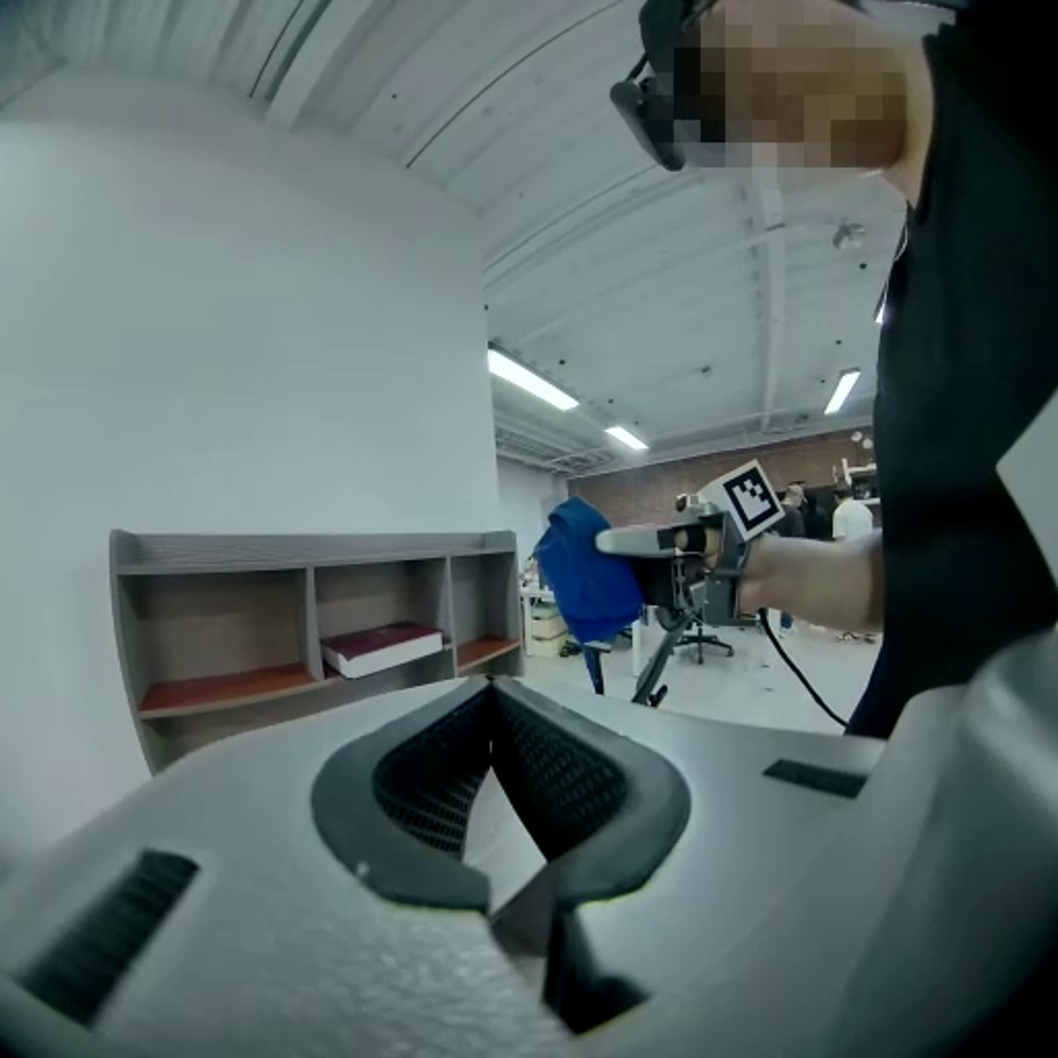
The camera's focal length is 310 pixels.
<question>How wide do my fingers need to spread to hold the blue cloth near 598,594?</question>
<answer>7.2 centimetres</answer>
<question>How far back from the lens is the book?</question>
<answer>51.4 centimetres</answer>
